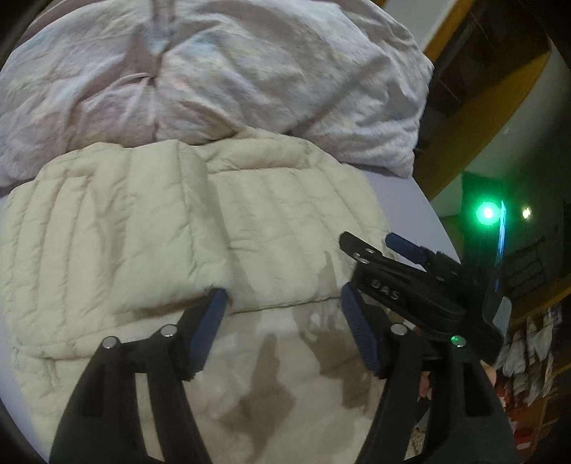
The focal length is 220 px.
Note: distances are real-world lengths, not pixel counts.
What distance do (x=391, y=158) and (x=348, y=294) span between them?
1.361ft

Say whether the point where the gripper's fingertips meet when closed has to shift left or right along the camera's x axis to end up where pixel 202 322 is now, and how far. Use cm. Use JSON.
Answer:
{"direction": "left", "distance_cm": 3.4}

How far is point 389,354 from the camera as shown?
0.065 metres

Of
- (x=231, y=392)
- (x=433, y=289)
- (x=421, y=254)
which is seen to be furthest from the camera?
(x=421, y=254)

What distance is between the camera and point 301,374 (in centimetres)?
17.0

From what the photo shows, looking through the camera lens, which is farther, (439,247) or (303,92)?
(439,247)

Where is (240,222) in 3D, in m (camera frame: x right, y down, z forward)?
(-0.044, -0.011, 0.217)

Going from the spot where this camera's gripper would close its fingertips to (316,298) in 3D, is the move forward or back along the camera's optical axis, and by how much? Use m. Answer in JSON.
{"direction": "forward", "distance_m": 0.074}

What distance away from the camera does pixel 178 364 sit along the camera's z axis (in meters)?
0.061

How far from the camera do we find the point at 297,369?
6.75 inches

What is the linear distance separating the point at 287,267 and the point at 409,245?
137mm

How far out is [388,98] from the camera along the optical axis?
329mm

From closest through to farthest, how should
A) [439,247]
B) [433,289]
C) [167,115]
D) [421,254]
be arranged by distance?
[433,289], [421,254], [167,115], [439,247]

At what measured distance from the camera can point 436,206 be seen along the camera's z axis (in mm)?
1421

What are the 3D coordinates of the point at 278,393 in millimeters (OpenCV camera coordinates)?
(-5, 140, 154)

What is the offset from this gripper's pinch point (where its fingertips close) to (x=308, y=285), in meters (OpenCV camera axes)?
(0.023, 0.015, 0.072)

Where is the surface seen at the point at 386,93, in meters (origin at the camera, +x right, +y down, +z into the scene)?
(0.192, -0.262, 0.316)

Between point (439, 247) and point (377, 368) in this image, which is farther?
point (439, 247)

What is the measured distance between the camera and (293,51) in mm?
234

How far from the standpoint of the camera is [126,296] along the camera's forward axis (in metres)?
0.123

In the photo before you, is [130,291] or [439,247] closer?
[130,291]

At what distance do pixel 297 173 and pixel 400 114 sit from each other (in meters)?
0.328

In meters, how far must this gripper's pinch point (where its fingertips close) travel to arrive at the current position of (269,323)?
0.073

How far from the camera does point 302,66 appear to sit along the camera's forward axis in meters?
0.250

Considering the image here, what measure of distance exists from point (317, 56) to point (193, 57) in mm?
173

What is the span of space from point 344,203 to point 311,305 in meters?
0.136

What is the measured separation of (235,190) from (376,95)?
1.026ft
